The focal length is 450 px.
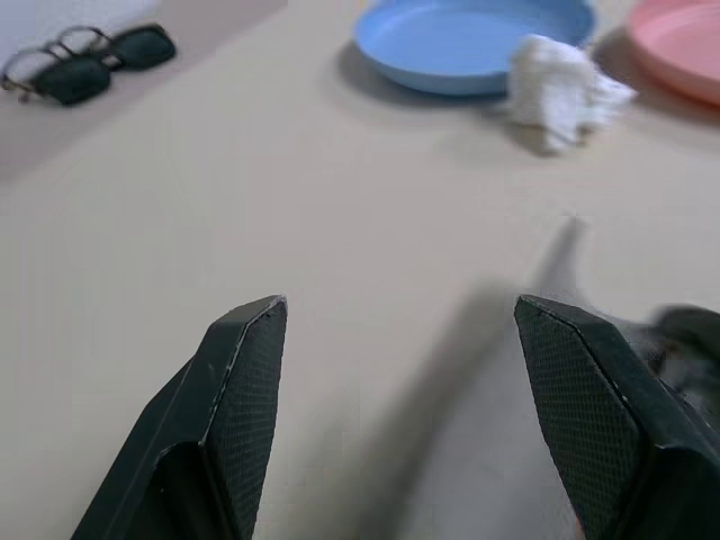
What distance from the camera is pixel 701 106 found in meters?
0.287

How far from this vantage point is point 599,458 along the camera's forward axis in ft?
0.223

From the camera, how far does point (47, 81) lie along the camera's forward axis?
0.419 m

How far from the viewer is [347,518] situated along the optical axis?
0.155 meters

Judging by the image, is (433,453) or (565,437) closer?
(565,437)

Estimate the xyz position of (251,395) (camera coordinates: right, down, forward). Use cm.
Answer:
(-1.8, 2.1, 7.6)

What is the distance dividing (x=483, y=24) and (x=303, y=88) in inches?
6.84

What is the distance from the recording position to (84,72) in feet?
1.391

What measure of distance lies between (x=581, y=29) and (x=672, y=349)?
286 mm

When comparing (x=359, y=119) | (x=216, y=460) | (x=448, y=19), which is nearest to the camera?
(x=216, y=460)

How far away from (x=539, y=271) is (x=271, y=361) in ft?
0.525

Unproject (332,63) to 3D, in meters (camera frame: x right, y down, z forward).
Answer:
(-0.023, -0.188, 0.393)

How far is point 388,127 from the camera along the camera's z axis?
31.4cm

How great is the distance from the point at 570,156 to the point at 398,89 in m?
0.145

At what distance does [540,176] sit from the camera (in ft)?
0.856

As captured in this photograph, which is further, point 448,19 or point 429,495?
point 448,19

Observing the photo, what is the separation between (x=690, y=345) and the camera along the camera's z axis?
15.2 cm

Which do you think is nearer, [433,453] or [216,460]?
[216,460]

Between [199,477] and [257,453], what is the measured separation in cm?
1.8

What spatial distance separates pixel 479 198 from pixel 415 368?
11.5 cm

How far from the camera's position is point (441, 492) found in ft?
0.506

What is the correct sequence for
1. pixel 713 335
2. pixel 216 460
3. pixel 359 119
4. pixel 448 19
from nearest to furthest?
1. pixel 216 460
2. pixel 713 335
3. pixel 359 119
4. pixel 448 19

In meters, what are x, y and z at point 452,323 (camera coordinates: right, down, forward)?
(0.043, 0.022, 0.201)
